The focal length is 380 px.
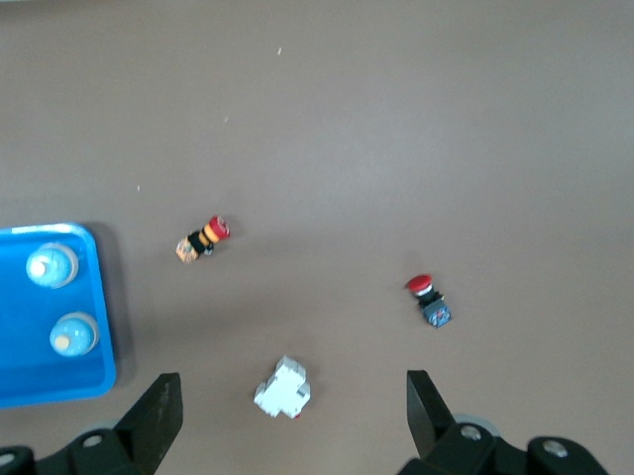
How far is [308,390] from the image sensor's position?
1.952 feet

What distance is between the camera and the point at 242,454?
623mm

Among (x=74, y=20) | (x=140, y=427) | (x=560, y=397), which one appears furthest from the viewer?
(x=560, y=397)

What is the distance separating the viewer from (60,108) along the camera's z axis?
55.7 cm

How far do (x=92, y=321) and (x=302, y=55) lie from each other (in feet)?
1.662

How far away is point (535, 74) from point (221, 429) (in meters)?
0.743

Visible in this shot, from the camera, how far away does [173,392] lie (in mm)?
142

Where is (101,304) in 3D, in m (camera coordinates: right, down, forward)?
(-0.319, 0.096, 0.558)

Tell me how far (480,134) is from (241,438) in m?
0.615

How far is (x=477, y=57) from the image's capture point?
570mm

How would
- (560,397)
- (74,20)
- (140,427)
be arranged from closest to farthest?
(140,427) → (74,20) → (560,397)

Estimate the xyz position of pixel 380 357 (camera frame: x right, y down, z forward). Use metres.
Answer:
(0.099, 0.191, 0.614)

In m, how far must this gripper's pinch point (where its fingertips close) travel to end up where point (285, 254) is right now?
0.431

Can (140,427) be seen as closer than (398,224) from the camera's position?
Yes

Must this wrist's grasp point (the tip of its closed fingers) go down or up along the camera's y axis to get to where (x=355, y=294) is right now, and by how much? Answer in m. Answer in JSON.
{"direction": "down", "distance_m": 0.027}

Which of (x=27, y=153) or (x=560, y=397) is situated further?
(x=560, y=397)

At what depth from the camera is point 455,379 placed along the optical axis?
0.623 meters

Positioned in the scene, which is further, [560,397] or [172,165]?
[560,397]

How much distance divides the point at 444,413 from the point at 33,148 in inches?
26.28

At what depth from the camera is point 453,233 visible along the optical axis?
597mm

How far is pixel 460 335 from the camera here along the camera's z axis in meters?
0.615

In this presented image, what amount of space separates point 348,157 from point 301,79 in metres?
0.134

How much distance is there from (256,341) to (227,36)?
1.518 feet

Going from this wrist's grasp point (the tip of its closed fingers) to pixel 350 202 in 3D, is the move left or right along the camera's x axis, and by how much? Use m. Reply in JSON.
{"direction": "right", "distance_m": 0.058}

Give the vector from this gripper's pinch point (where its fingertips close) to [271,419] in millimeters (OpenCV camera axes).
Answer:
(-66, 233, 455)

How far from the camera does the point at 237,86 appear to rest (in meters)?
0.563

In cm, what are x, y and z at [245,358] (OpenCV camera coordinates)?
(-11.7, 19.0, 60.6)
